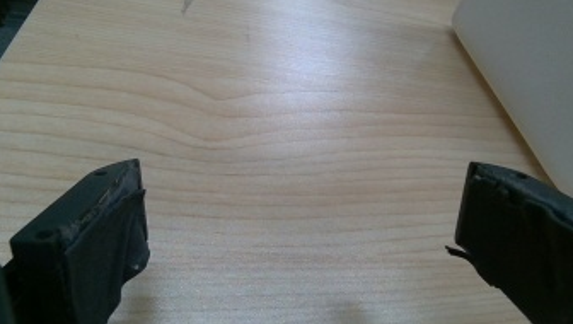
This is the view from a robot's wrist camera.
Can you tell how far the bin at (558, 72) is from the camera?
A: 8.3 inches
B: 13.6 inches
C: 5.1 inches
A: 8.3 inches
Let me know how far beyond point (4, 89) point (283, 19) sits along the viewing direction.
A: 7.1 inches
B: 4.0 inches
B: 4.0 inches
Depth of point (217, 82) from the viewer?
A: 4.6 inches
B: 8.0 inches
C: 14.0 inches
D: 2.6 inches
B: 8.0 inches
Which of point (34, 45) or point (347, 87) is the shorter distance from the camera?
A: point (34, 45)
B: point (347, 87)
A: point (34, 45)
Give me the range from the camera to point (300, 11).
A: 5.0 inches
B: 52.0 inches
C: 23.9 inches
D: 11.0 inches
D: 11.0 inches
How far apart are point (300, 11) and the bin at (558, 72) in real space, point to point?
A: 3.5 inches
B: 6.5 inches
B: 6.5 inches
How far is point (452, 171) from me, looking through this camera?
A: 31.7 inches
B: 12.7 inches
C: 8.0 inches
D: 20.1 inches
C: 8.0 inches
